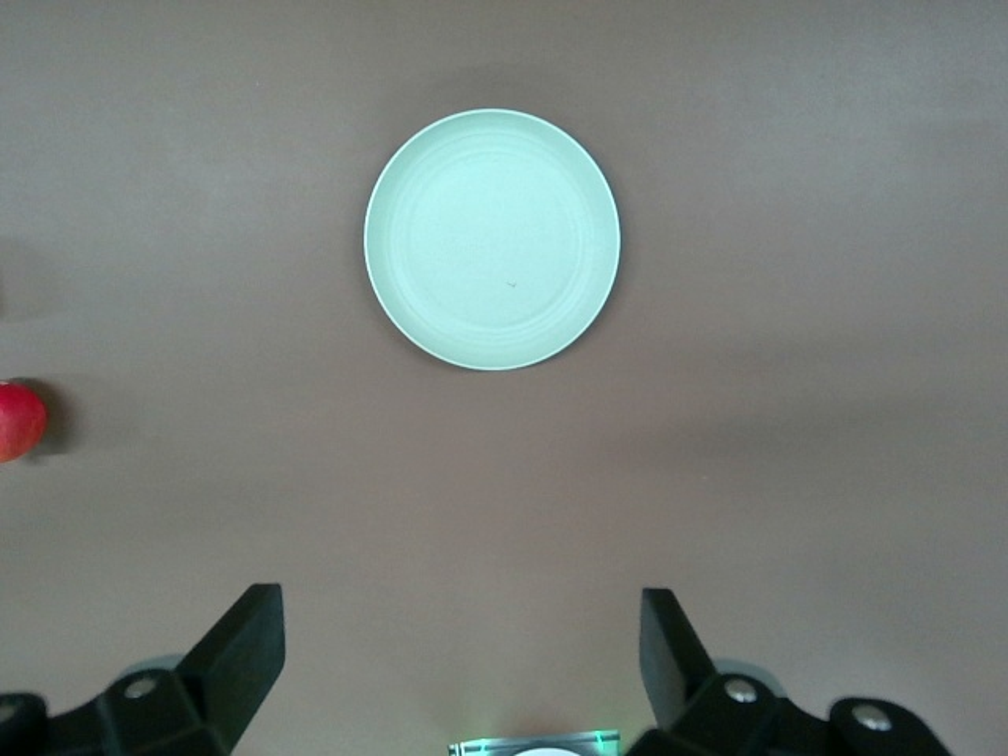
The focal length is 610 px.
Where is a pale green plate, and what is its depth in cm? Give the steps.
Pixel: (492, 227)
Edges: (492, 111), (492, 369)
Size in pixels = 369 - 111 = 258 px
Physical size: about 22.5 cm
Distance from the camera = focal length * physical size / size in pixels = 610 * 22.5 / 258 = 53.2 cm
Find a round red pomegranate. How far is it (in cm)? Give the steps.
Pixel: (22, 410)
Edges: (23, 386), (23, 454)
Size in pixels = 454 - 386 = 68 px
Physical size: about 6.3 cm
Distance from the camera = focal length * physical size / size in pixels = 610 * 6.3 / 68 = 56.5 cm
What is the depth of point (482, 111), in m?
0.515
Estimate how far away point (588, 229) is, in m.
0.550
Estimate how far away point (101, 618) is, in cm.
64.7
